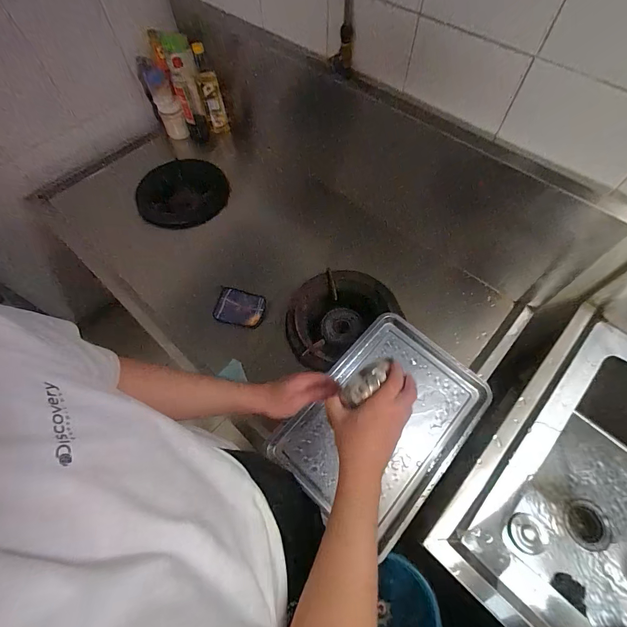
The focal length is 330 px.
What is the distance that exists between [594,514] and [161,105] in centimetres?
180.2

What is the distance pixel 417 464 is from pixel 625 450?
24.42 inches

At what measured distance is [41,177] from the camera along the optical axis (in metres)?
1.027

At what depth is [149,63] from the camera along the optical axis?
1.117 m

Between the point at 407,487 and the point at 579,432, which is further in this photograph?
the point at 579,432

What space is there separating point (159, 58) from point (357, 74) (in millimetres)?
719

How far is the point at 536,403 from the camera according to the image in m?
0.698

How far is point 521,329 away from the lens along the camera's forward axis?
2.902 ft

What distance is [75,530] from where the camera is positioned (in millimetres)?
204

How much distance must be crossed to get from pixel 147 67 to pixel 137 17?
0.126 meters

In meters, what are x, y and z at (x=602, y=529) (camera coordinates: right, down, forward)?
(0.707, 0.528, 0.817)

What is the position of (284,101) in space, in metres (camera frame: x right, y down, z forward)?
(-0.097, -0.715, 1.125)

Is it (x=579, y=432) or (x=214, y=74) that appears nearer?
(x=579, y=432)

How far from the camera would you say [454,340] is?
0.896 m

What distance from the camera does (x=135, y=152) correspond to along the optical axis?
118.6 cm

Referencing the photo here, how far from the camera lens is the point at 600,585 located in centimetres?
76.6

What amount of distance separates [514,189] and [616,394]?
1.944ft

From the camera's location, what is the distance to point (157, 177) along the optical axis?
3.797ft

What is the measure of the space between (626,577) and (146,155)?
6.043 feet

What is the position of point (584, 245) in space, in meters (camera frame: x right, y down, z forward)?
(0.674, -0.169, 0.831)

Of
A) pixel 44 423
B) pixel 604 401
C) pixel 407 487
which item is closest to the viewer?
pixel 44 423

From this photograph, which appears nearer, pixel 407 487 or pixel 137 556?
pixel 137 556

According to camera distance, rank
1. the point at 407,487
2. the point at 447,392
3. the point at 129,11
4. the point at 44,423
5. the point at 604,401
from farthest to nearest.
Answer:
1. the point at 129,11
2. the point at 604,401
3. the point at 447,392
4. the point at 407,487
5. the point at 44,423
